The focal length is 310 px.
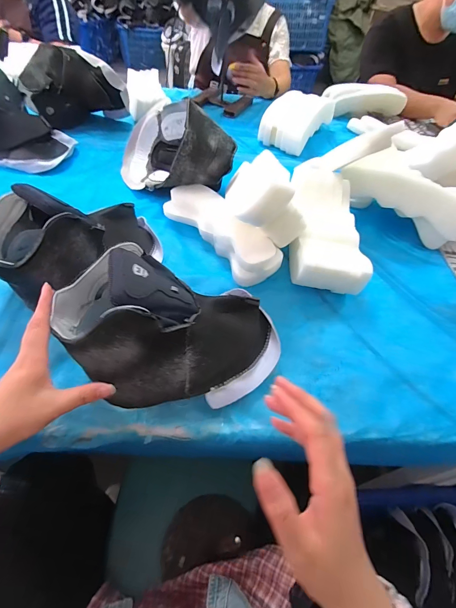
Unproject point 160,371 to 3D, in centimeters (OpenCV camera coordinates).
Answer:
(-7.6, 7.6, 35.5)

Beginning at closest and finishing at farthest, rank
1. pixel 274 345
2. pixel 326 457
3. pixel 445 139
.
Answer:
1. pixel 326 457
2. pixel 274 345
3. pixel 445 139

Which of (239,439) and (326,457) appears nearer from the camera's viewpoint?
(326,457)

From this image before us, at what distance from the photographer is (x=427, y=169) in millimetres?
752

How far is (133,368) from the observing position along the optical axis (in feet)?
1.10

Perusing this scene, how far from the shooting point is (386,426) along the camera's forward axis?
41.4 centimetres

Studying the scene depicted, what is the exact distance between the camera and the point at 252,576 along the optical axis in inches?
17.39

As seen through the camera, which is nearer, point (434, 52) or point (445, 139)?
point (445, 139)

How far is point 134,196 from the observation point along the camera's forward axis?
0.67 m

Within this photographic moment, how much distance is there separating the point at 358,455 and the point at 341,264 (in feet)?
1.17

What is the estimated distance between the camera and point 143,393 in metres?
0.36

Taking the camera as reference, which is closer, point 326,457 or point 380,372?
point 326,457

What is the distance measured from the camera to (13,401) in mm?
280

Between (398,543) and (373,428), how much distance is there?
1.581ft

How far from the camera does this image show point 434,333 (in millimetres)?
517

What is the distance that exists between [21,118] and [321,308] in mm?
767

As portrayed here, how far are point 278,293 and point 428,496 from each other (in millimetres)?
629

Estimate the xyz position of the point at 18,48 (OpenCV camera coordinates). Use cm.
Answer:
(-67.0, -81.7, 100.0)

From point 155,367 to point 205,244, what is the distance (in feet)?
1.02

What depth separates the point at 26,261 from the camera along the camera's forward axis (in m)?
0.38

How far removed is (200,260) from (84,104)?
1.995 feet

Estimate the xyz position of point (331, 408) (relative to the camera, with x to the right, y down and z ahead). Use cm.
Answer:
(14.0, 14.2, 42.5)

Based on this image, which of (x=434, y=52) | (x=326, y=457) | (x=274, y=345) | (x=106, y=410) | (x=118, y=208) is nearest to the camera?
(x=326, y=457)
